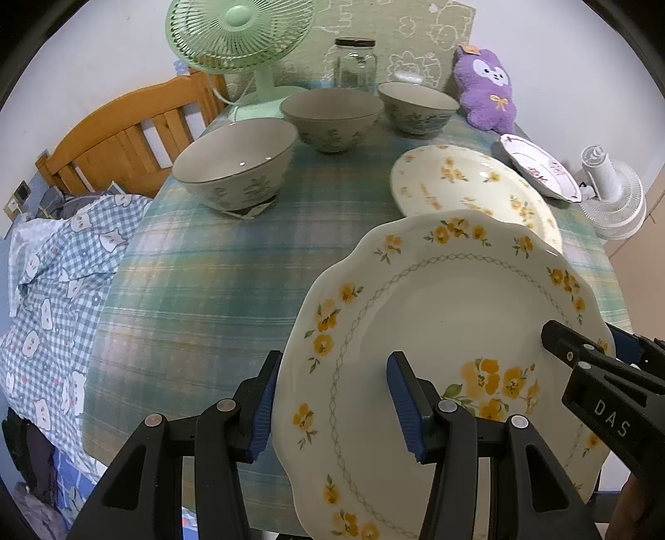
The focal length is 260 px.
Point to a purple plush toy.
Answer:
(484, 89)

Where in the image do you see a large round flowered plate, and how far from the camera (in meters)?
(469, 187), 0.262 meters

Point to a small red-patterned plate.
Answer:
[540, 166]

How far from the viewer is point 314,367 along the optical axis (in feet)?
0.35

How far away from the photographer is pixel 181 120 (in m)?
0.47

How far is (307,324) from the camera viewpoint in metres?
0.11

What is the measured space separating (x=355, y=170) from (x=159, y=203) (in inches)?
10.29

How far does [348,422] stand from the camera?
4.29 inches

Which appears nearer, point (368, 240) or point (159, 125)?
point (368, 240)

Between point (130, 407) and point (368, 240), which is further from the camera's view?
point (130, 407)

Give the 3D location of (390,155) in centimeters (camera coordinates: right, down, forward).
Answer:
(7.3, -17.9, 30.2)

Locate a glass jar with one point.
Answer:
[355,62]

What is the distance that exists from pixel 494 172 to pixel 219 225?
335 mm

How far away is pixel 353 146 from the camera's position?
277 mm

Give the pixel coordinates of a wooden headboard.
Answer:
(125, 136)

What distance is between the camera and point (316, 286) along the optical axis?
0.12 metres

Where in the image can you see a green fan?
[239,37]

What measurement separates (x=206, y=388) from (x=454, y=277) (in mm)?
191

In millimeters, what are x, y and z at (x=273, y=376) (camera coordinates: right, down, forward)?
(-25, 35, 97)

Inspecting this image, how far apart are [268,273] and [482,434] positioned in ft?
0.64

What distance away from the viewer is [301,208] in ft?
0.83

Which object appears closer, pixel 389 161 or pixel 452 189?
pixel 452 189

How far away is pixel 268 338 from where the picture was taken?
0.19 m
